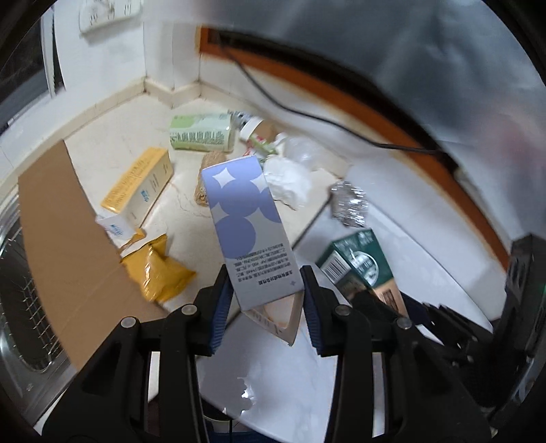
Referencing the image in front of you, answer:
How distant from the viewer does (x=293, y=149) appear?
340 millimetres

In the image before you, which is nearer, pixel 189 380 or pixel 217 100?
pixel 189 380

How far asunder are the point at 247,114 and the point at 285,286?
0.372 meters

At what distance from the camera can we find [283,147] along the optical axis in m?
0.341

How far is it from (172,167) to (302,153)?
0.218m

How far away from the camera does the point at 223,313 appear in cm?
9.1

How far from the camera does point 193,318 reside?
2.94 inches

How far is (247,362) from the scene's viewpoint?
184 mm

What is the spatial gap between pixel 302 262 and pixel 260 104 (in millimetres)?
297

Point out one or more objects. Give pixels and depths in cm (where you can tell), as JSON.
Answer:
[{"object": "wire rack", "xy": [31, 306]}, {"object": "cream stone countertop", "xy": [163, 218], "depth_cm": 26.3}]

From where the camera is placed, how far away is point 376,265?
16.3cm

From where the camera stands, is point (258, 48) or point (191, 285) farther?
point (258, 48)

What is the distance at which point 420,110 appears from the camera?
0.166 m

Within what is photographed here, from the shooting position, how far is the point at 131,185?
0.224 meters

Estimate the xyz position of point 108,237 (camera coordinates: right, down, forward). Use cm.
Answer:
(-21.9, 3.1, 22.6)

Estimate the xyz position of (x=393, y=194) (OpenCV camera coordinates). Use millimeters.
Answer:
(212, -35, 308)

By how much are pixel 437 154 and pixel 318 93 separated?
0.205 metres

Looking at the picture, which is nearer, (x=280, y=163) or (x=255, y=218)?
(x=255, y=218)
